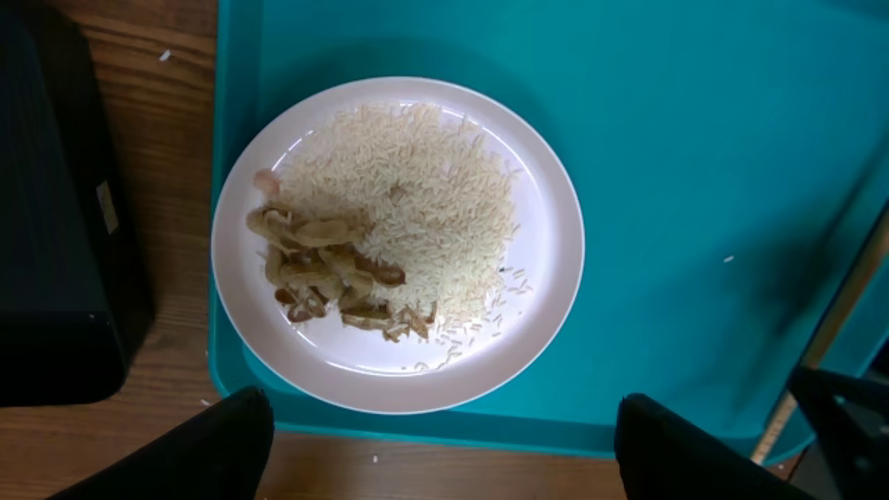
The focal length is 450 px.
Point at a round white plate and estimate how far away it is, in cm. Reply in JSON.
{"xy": [371, 375], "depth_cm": 26.9}
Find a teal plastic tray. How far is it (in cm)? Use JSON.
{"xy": [704, 104], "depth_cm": 22.8}
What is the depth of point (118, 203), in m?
0.213
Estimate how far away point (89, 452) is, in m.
0.283
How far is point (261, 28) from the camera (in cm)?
19.5
